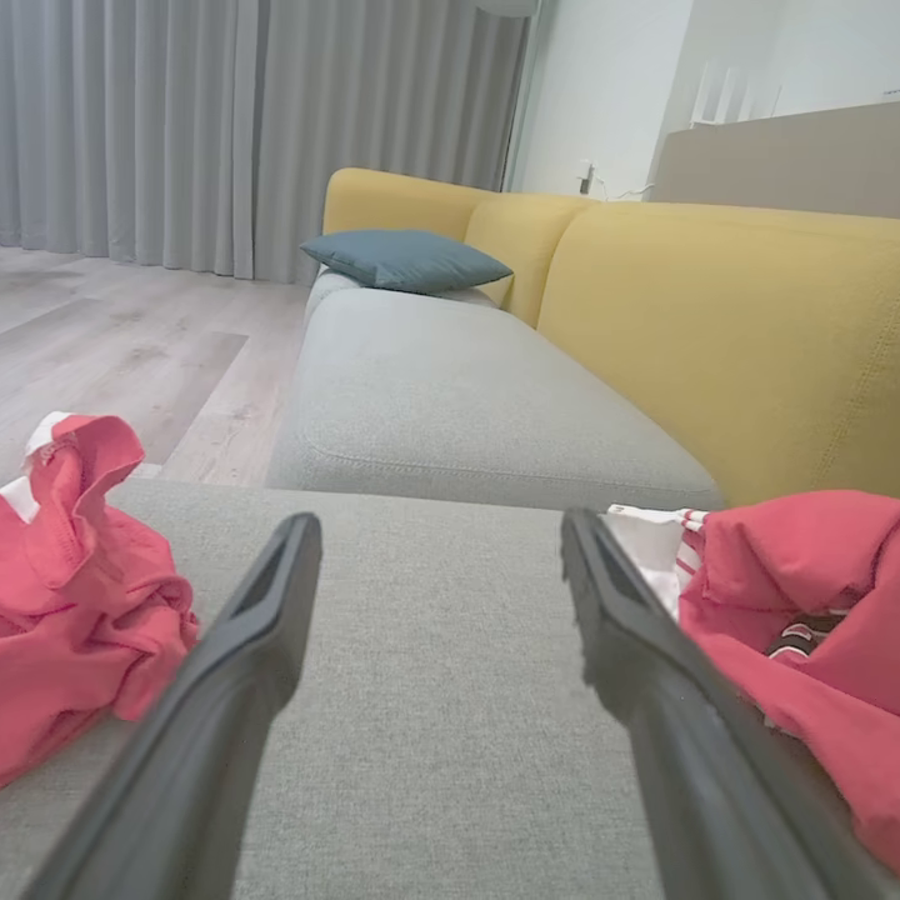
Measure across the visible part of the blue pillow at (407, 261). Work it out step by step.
Actual span ≈ 53.8 cm
Edge pixels: (319, 261), (499, 261)
Apparent span = 499 - 319 = 180 px
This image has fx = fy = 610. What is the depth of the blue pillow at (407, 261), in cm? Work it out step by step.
Distance = focal length * actual span / apparent span = 610 * 53.8 / 180 = 182.3 cm
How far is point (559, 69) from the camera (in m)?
2.69
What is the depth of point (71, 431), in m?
0.28
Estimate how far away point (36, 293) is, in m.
2.46
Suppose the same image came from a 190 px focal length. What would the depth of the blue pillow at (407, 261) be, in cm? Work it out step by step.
Distance = focal length * actual span / apparent span = 190 * 53.8 / 180 = 56.8 cm
